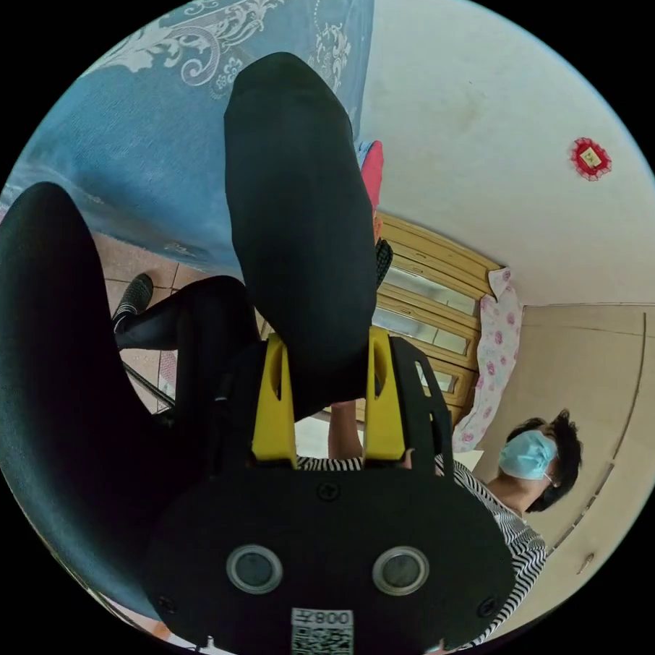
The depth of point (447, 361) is 1.9m.
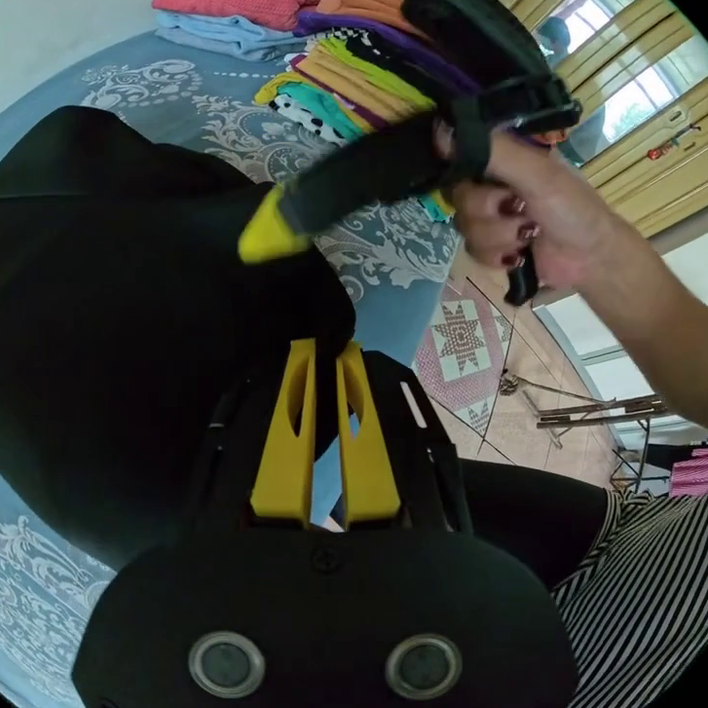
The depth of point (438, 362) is 1.2m.
